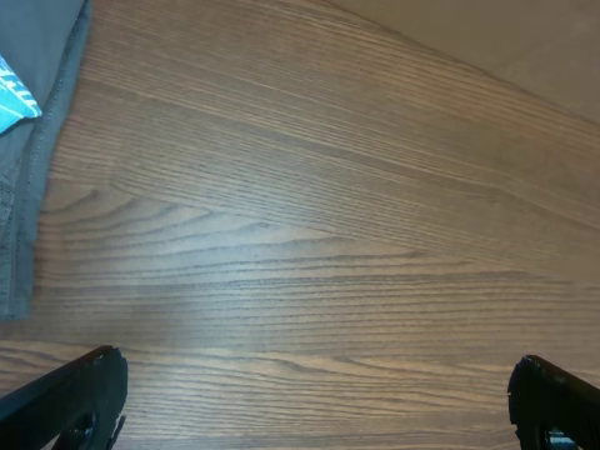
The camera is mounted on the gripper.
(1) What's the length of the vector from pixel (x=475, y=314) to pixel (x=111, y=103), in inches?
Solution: ~17.4 inches
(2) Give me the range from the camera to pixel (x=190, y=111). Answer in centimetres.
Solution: ~37.4 centimetres
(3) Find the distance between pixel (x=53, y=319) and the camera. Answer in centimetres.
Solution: ~31.6 centimetres
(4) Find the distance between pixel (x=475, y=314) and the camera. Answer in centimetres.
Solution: ~47.5 centimetres
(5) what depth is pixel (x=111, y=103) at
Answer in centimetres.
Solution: ~35.0 centimetres
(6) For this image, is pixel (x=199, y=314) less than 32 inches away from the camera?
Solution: yes
